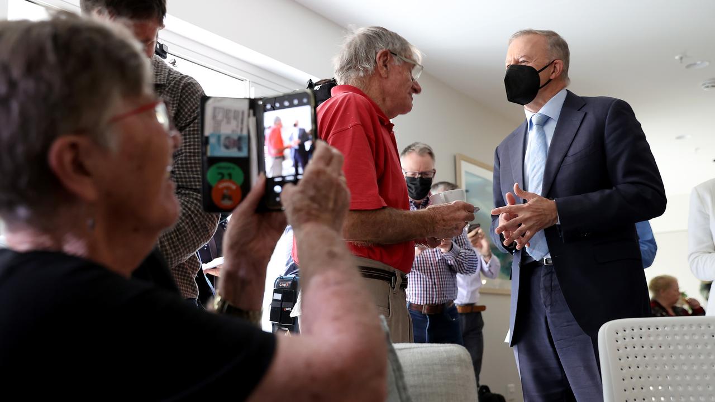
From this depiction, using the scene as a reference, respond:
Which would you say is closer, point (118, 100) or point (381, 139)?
point (118, 100)

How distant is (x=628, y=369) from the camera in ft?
4.72

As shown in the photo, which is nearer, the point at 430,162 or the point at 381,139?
the point at 381,139

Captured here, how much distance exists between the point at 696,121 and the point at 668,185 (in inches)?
141

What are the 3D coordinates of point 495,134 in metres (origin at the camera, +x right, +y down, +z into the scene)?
(1.55, -0.75, 6.82)

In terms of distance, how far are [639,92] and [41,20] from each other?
6524 mm

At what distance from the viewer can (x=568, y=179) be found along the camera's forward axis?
203 cm

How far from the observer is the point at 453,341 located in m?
3.83

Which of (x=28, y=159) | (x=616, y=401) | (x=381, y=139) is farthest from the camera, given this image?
(x=381, y=139)

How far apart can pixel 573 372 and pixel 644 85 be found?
16.4ft

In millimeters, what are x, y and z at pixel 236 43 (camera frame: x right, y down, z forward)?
(-721, -937, 3613)

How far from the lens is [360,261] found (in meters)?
1.62

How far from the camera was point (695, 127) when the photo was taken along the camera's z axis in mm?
7441

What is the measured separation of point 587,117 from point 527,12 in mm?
2752

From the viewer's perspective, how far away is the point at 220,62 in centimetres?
373

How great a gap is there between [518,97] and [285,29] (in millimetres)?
2176

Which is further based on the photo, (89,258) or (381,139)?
(381,139)

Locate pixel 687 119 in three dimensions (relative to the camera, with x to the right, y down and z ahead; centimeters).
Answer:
(388, -95, 714)

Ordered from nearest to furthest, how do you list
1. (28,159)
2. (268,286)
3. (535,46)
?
(28,159), (535,46), (268,286)

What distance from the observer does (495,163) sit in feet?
7.94

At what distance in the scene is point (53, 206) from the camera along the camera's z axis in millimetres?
623

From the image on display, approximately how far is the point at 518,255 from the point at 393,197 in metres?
0.58

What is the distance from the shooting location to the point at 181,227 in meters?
1.21
